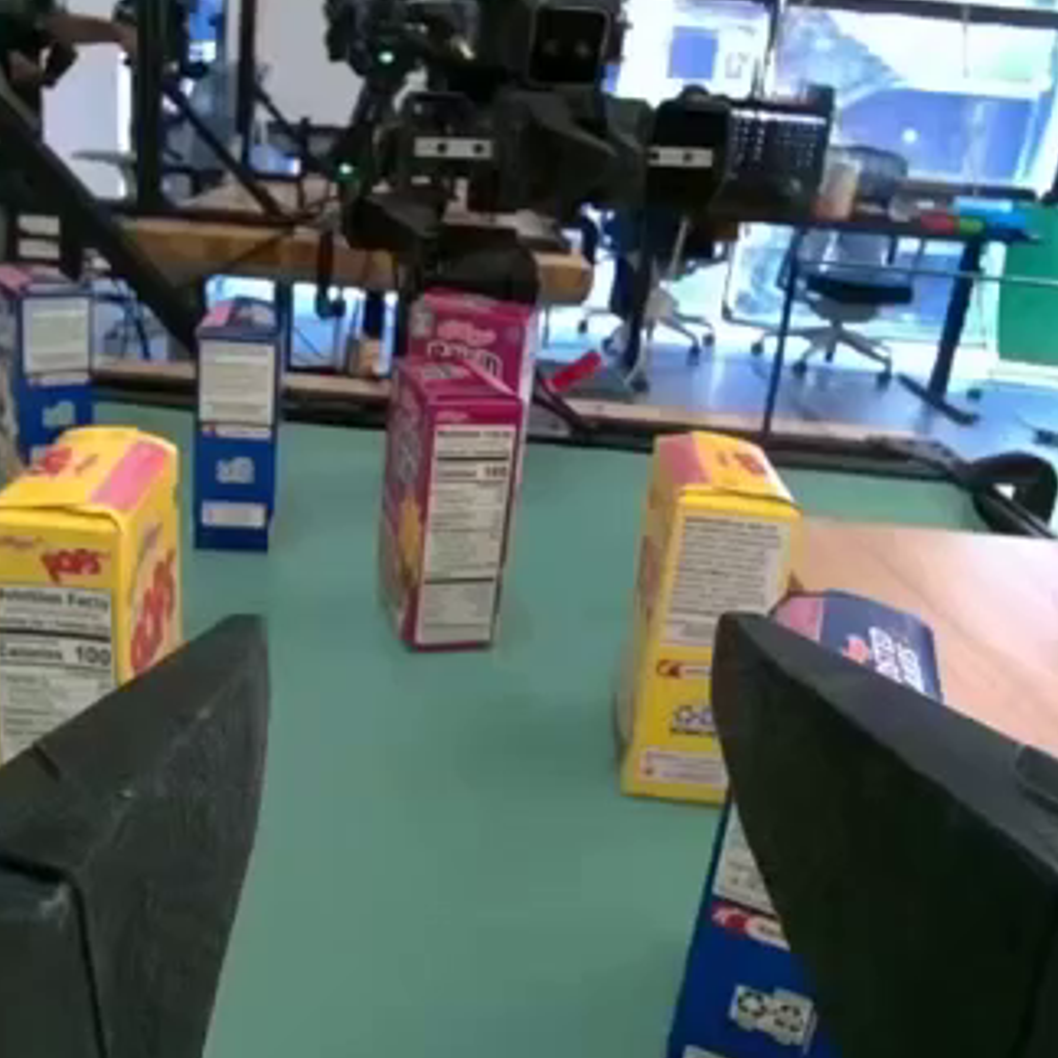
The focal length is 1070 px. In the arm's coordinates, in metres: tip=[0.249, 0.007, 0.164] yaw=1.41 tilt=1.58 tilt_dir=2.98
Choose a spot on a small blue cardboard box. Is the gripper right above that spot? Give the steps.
Small blue cardboard box: pixel (746, 1036)
Spot straight below the gripper: below the image
Gap right in the image ≈ 0.080 m
Gap up in the image ≈ 0.095 m
Image right, in the arm's axes = (cos(yaw), sin(yaw)) = (cos(1.41), sin(1.41)) = (0.160, 0.987)
Image up, in the arm's axes = (-sin(yaw), cos(yaw)) = (-0.987, 0.160)
Move = gap right × image right + gap up × image up = 0.080 × (0.160, 0.987) + 0.095 × (-0.987, 0.160) = (-0.081, 0.094) m
New position = tip + move = (0.249, 0.007) + (-0.081, 0.094) = (0.168, 0.101) m
Length of the move = √((-0.081)² + 0.094²) = 0.124 m
Lined up (within 0.02 m)? 0.124 ≥ 0.02, so no
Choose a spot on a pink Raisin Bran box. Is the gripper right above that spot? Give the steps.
Pink Raisin Bran box: pixel (448, 468)
Spot straight below the gripper: below the image
Gap right in the image ≈ 0.008 m
Gap up in the image ≈ 0.336 m
Image right, in the arm's axes = (cos(yaw), sin(yaw)) = (cos(1.41), sin(1.41)) = (0.160, 0.987)
Image up, in the arm's axes = (-sin(yaw), cos(yaw)) = (-0.987, 0.160)
Move = gap right × image right + gap up × image up = 0.008 × (0.160, 0.987) + 0.336 × (-0.987, 0.160) = (-0.330, 0.062) m
New position = tip + move = (0.249, 0.007) + (-0.330, 0.062) = (-0.081, 0.069) m
Length of the move = √((-0.330)² + 0.062²) = 0.336 m
Lined up (within 0.02 m)? 0.336 ≥ 0.02, so no
